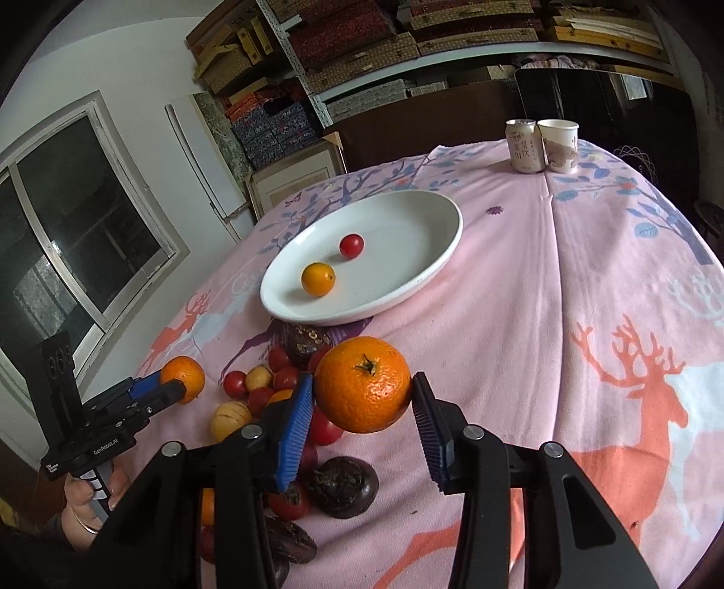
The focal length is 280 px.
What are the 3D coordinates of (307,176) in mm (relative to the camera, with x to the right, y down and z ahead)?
(-296, -685, 1309)

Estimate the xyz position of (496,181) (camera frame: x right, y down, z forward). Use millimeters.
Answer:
(216, -209, 386)

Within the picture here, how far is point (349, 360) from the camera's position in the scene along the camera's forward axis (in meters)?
0.114

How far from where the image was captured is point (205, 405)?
0.268 meters

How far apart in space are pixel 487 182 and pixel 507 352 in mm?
332

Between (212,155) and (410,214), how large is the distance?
1514 mm

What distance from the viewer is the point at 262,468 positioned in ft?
0.203

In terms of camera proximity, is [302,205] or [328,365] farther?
[302,205]

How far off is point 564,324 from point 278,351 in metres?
0.246

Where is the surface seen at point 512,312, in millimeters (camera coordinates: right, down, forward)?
(122, 3, 207)

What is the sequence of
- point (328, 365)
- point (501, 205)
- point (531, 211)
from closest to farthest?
point (328, 365), point (531, 211), point (501, 205)

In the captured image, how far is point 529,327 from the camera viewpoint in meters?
0.189

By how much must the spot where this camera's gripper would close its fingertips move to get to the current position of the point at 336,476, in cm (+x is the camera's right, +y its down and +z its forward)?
(-1.7, 6.2, 1.4)

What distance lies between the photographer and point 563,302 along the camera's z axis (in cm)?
18.7

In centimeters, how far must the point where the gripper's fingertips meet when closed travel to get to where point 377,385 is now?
2.3

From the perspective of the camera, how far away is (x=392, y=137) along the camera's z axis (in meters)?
1.101

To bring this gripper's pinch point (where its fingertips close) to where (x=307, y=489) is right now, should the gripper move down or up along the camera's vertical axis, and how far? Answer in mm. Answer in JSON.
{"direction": "down", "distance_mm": 73}

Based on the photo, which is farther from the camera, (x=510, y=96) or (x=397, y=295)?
(x=510, y=96)

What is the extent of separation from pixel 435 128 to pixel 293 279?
1.065 metres

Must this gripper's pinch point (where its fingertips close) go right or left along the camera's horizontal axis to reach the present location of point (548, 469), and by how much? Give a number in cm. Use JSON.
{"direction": "right", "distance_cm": 4.8}

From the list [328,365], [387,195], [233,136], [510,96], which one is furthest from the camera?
[233,136]

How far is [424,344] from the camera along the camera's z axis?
0.223 meters

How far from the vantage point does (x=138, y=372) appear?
1.223 ft

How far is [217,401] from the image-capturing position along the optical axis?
26.7 centimetres

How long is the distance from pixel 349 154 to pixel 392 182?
84.4cm

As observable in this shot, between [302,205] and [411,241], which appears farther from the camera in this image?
[302,205]

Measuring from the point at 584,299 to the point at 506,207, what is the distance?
7.48 inches
